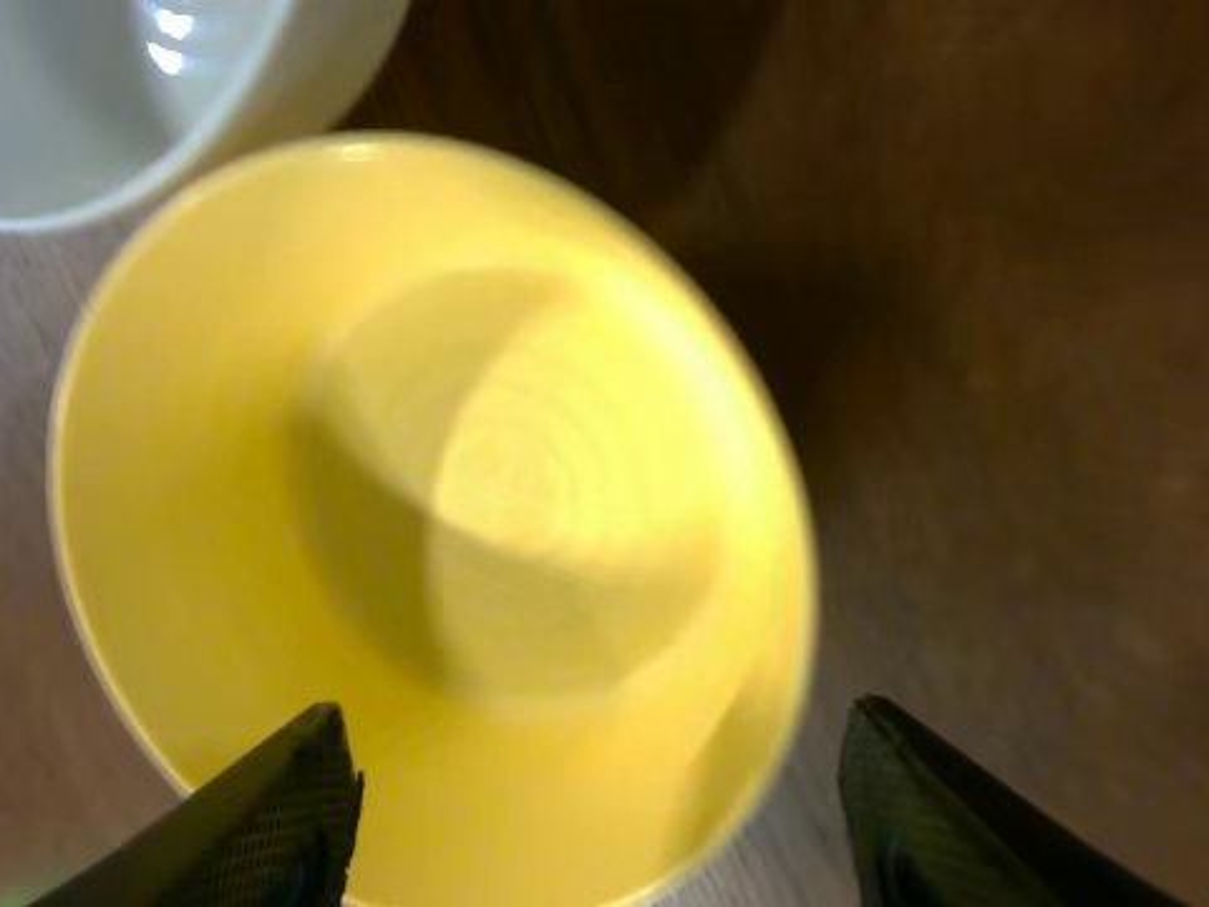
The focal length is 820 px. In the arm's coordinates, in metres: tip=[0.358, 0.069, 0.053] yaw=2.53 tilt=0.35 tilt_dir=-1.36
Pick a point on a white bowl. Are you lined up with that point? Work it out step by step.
White bowl: pixel (18, 112)
Where the gripper would land: (684, 575)
Error right in the picture ≈ -0.126 m
Error up in the picture ≈ 0.082 m
Picture right, in the arm's axes = (cos(yaw), sin(yaw)) = (cos(2.53), sin(2.53)) = (-0.819, 0.574)
Picture up, in the arm's axes = (-sin(yaw), cos(yaw)) = (-0.574, -0.819)
Move = error right × picture right + error up × picture up = -0.126 × (-0.819, 0.574) + 0.082 × (-0.574, -0.819) = (0.056, -0.139) m
Target = tip + move = (0.358, 0.069) + (0.056, -0.139) = (0.414, -0.070) m
Length of the move = √(0.056² + (-0.139)²) = 0.150 m
Lined up (within 0.02 m)? 0.150 ≥ 0.02, so no
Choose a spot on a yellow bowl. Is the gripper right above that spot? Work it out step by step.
Yellow bowl: pixel (429, 507)
Where the gripper would land: (684, 575)
Error right in the picture ≈ -0.052 m
Error up in the picture ≈ 0.008 m
Picture right, in the arm's axes = (cos(yaw), sin(yaw)) = (cos(2.53), sin(2.53)) = (-0.819, 0.574)
Picture up, in the arm's axes = (-sin(yaw), cos(yaw)) = (-0.574, -0.819)
Move = error right × picture right + error up × picture up = -0.052 × (-0.819, 0.574) + 0.008 × (-0.574, -0.819) = (0.038, -0.036) m
Target = tip + move = (0.358, 0.069) + (0.038, -0.036) = (0.396, 0.033) m
Length of the move = √(0.038² + (-0.036)²) = 0.052 m
Lined up (within 0.02 m)? 0.052 ≥ 0.02, so no
